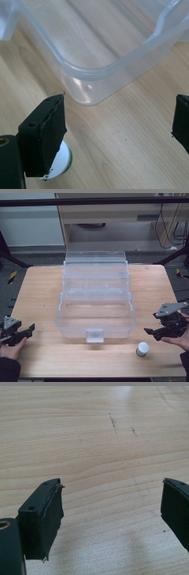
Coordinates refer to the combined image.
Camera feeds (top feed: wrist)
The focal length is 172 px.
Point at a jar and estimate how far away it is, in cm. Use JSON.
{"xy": [60, 160], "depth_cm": 16.1}
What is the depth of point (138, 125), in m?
0.237
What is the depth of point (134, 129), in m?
0.235
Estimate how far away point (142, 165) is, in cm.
21.7
